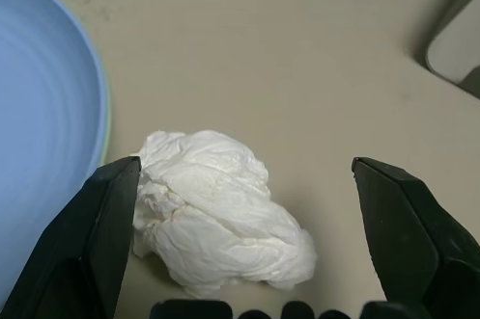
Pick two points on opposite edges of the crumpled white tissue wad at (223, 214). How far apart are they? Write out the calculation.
Actual size: about 5.2 cm
Opposite edges: (222, 133), (225, 283)
Size in the image = sqrt((225 - 222)^2 + (283 - 133)^2) = 150 px
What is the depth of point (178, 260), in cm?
11.7
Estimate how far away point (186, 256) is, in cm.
11.5
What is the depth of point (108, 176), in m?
0.099
